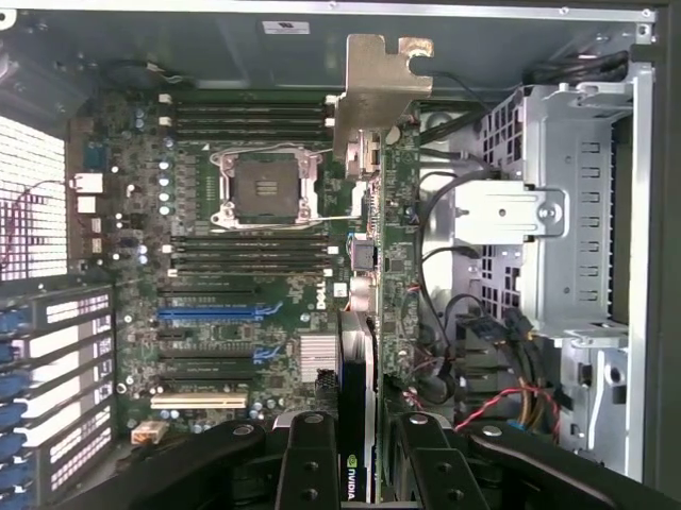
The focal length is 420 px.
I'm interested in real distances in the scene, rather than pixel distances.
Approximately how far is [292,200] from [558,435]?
294 millimetres

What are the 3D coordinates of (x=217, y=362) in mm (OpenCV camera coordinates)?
(-115, 97, 394)

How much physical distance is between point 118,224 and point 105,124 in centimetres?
9.4

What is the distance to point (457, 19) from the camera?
250 mm

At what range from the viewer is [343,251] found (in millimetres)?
392

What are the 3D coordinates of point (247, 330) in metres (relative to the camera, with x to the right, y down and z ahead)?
(-0.087, 0.067, 0.394)

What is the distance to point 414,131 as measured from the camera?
15.47 inches

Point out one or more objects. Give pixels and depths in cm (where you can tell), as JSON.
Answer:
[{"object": "gpu", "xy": [366, 260]}, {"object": "motherboard", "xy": [139, 213], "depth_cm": 38.7}]

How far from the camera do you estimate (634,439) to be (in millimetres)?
259

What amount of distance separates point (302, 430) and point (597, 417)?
29.1cm

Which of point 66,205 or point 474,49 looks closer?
point 474,49

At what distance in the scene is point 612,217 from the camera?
12.68 inches

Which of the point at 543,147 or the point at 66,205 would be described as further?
the point at 66,205

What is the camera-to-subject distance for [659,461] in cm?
25.9

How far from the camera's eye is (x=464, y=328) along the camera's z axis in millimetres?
331

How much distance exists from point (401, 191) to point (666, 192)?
20.2 cm

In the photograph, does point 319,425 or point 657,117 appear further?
point 657,117

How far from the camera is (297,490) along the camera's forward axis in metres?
0.073
